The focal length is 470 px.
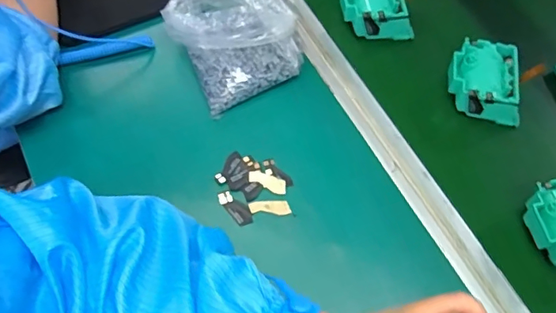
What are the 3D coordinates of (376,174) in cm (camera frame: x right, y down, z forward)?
(9.9, 1.9, 46.8)

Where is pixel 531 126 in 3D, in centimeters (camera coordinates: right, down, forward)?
(26.9, -3.1, 49.3)

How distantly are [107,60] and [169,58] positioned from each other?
0.065 m

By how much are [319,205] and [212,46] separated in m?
0.195

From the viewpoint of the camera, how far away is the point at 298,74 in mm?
509

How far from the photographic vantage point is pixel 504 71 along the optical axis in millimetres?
488

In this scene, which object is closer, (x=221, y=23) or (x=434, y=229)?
(x=434, y=229)

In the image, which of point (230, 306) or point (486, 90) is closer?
point (230, 306)

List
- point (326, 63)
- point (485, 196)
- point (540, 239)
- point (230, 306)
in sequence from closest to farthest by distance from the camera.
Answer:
point (230, 306)
point (540, 239)
point (485, 196)
point (326, 63)

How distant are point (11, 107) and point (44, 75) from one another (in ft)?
0.137

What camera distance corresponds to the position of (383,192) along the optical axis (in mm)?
460

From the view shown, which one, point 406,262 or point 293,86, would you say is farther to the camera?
point 293,86

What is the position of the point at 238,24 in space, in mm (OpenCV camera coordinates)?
(-37, -126, 477)

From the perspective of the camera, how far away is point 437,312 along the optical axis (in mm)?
302

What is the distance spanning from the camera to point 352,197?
1.560ft

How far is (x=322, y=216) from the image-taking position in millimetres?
482

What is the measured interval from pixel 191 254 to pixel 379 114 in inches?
10.20

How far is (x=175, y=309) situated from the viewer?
32.3 centimetres

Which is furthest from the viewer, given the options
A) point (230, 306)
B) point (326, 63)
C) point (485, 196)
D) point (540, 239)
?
point (326, 63)

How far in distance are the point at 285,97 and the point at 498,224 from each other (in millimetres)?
253

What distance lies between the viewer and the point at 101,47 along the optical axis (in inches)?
20.60

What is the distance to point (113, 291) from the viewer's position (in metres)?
0.318

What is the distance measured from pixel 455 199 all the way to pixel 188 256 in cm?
28.2
